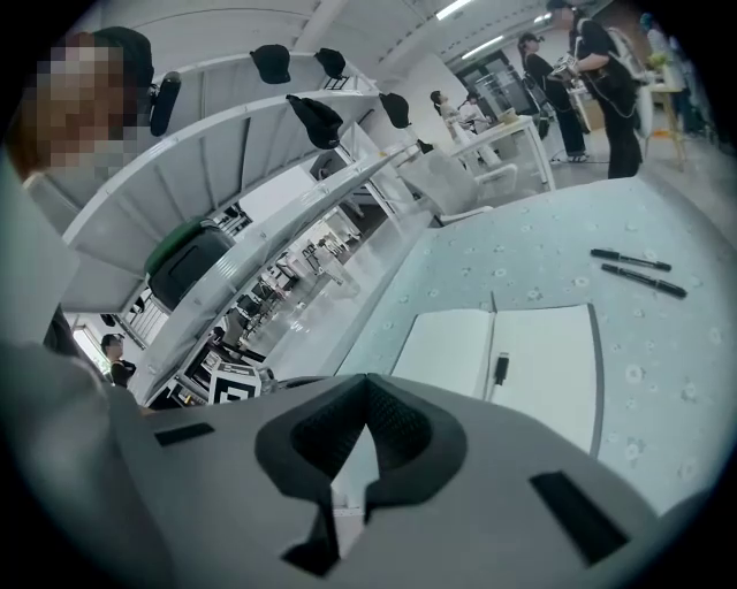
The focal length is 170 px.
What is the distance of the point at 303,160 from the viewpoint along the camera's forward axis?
1080mm

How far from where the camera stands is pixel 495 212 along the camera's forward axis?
0.412 m

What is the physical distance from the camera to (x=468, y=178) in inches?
36.85

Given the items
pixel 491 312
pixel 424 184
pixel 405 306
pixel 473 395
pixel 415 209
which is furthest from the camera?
pixel 415 209

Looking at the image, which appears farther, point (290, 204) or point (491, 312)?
point (290, 204)

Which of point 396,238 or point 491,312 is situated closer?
point 491,312

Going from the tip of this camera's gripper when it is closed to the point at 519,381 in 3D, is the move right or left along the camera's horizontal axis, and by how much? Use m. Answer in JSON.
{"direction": "right", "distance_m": 0.187}

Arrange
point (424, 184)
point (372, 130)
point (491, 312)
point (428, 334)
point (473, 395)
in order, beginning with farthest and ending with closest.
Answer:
1. point (372, 130)
2. point (424, 184)
3. point (428, 334)
4. point (491, 312)
5. point (473, 395)

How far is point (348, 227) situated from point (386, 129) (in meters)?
2.632

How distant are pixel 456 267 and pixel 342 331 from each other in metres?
0.383

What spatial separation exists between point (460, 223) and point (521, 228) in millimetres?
216

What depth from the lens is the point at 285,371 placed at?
24.07 inches

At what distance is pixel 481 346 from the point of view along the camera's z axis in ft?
0.720

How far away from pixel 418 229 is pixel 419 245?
33.1 centimetres

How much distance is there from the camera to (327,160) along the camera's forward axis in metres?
3.652

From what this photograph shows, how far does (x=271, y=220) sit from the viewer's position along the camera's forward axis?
410mm

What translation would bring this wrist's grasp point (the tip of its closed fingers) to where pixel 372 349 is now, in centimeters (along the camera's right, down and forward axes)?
(1.3, 7.9, 26.8)

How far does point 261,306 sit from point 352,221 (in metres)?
3.866

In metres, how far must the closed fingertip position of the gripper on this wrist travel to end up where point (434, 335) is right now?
0.229

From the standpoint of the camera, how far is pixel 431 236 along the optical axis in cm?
57.1

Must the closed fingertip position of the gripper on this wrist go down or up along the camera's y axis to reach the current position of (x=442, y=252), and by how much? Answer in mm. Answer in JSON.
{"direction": "up", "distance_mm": 159}

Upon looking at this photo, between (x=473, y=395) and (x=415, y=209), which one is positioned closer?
(x=473, y=395)

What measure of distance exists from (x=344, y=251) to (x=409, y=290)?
131.90 inches

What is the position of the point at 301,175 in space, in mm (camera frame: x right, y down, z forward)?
(-1473, -2464, 3208)

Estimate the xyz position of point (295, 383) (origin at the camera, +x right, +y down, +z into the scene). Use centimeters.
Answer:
(-12.0, 15.1, 24.8)

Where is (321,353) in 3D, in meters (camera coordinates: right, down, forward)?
(-0.155, 0.208, 0.535)

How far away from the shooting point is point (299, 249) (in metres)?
4.659
